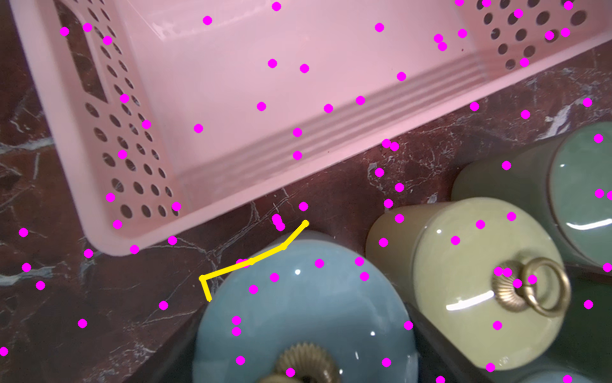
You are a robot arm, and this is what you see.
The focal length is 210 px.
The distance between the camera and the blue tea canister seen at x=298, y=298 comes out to 0.07 metres.
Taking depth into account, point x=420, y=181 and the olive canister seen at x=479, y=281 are 0.11 metres apart.
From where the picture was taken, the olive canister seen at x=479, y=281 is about 0.10 metres away.
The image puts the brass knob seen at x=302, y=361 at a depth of 0.06 metres.
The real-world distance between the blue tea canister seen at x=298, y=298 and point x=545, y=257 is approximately 0.13 metres.
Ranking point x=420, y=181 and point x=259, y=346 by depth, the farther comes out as point x=420, y=181.
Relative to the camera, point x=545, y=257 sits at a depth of 0.11 metres.
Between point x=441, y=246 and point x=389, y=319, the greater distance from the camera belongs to point x=441, y=246.
